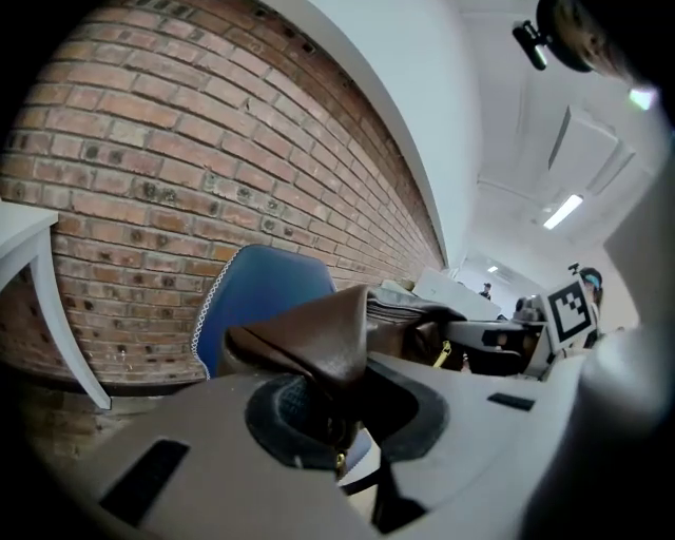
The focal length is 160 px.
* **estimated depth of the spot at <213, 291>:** 26.1 cm
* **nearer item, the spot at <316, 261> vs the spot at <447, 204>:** The spot at <316, 261>
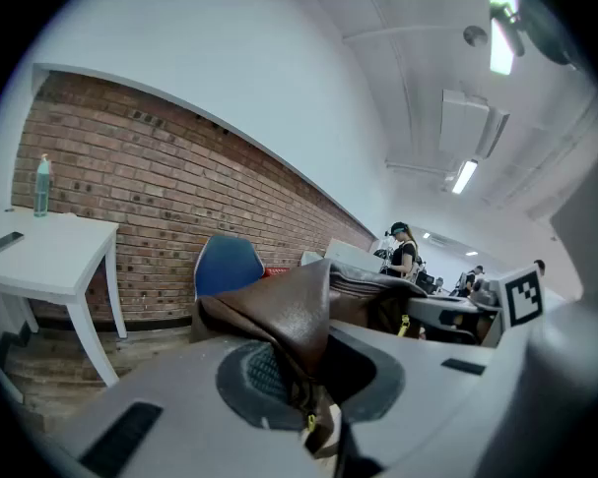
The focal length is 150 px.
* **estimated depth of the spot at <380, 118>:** 186.9 cm
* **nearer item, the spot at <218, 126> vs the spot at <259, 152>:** The spot at <218, 126>
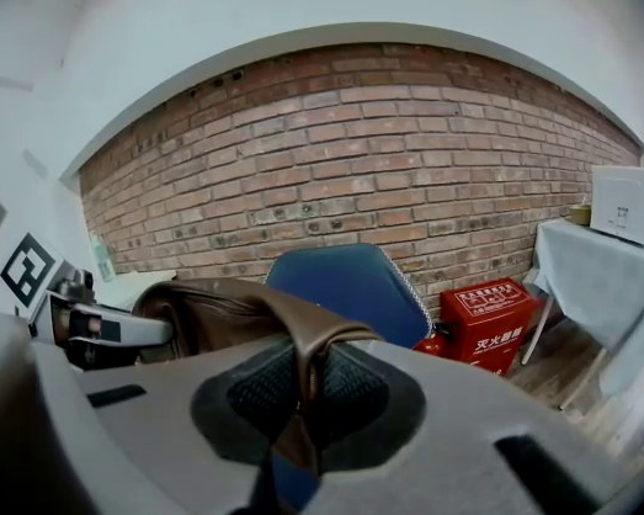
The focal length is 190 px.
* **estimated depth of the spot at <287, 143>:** 52.0 cm
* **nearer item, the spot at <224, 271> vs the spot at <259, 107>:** The spot at <259, 107>
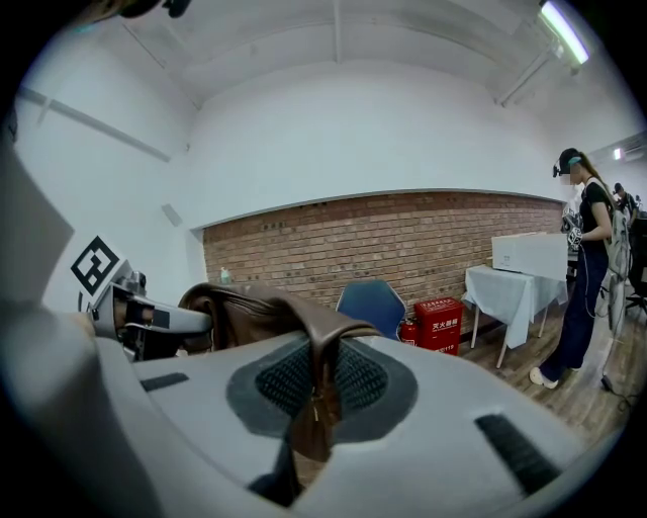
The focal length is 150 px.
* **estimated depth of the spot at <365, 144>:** 98.8 cm
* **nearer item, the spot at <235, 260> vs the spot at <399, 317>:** The spot at <399, 317>
